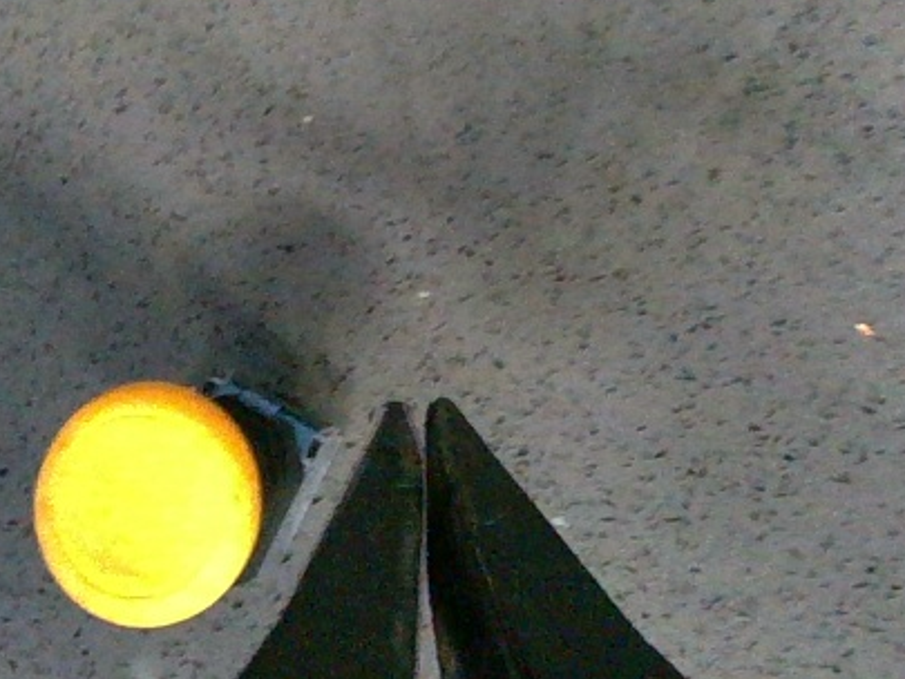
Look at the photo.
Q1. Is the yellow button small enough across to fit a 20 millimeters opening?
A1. No.

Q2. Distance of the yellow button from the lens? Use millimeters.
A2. 130

